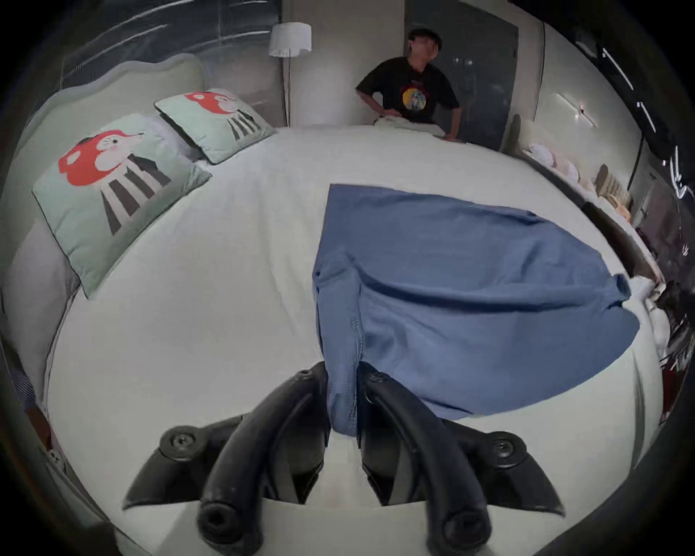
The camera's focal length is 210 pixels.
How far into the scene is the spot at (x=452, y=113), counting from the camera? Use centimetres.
96.9
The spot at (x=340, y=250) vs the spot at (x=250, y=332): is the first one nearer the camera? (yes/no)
no
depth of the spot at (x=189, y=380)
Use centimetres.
13.2
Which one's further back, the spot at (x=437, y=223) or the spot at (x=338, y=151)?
spot at (x=338, y=151)
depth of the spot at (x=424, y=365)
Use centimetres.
15.5
